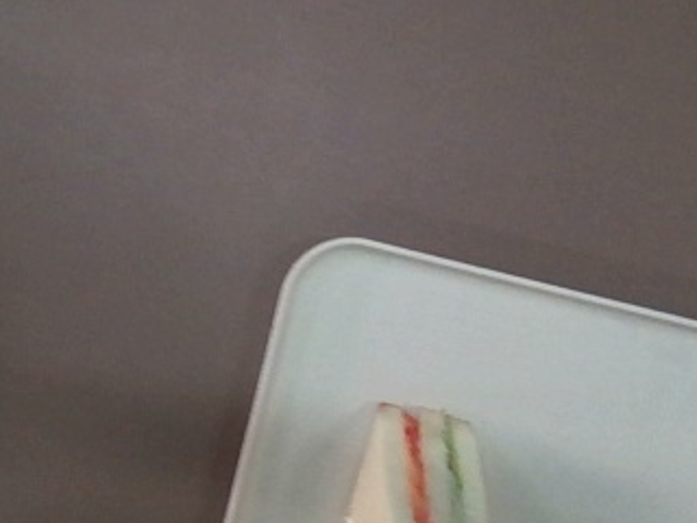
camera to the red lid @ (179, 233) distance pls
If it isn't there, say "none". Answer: none
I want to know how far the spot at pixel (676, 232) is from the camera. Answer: Roughly 42.8 centimeters.
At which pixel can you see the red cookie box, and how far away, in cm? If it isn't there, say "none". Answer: none
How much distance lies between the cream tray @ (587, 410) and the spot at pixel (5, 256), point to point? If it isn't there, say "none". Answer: Roughly 29.5 centimeters.
